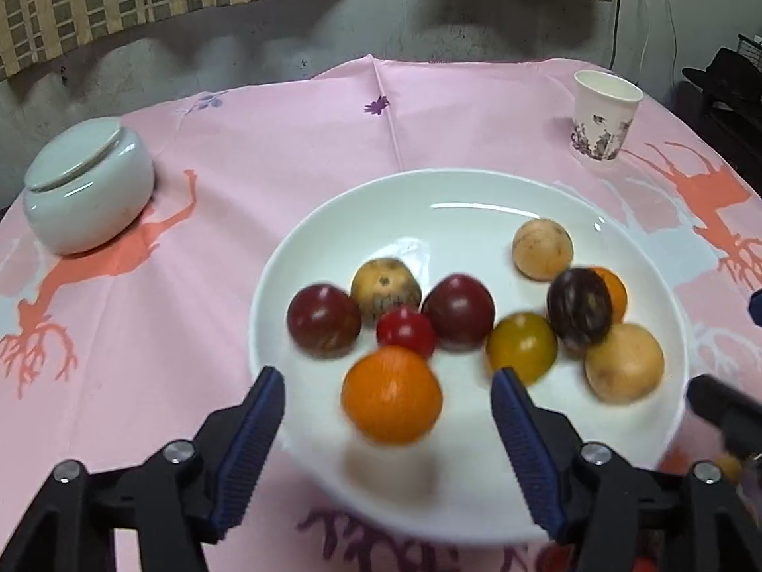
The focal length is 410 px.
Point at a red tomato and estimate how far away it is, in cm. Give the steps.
Location: (402, 327)
Endpoints: (378, 320), (436, 337)
Apparent size = sqrt((436 - 378)^2 + (337 - 320)^2) = 60 px
Actual size ≈ 3.0 cm
Distance from the camera = focal length * actual size / apparent size = 410 * 3.0 / 60 = 20.5 cm
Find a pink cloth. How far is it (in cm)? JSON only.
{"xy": [104, 360], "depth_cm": 21.6}
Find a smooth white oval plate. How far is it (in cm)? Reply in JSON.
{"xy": [450, 488], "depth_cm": 16.9}
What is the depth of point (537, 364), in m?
0.186
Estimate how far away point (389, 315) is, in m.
0.198
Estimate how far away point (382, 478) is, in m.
0.170
